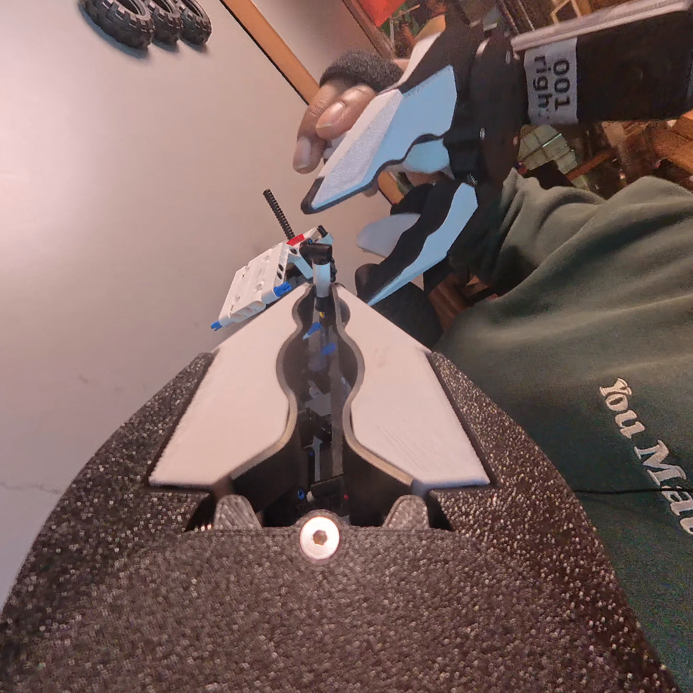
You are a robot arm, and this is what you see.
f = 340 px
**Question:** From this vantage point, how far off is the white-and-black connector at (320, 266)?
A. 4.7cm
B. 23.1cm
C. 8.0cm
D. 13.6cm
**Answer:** D.

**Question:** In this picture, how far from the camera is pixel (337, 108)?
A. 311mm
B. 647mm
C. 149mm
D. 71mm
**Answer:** C.

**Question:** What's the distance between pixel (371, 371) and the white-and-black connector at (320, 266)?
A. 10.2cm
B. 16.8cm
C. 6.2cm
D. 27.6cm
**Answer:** C.

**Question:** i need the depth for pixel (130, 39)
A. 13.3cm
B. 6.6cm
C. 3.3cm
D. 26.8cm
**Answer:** D.

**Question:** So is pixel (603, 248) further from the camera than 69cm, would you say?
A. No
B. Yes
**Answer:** A.

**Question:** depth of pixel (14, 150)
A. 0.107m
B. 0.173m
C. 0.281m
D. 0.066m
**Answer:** B.

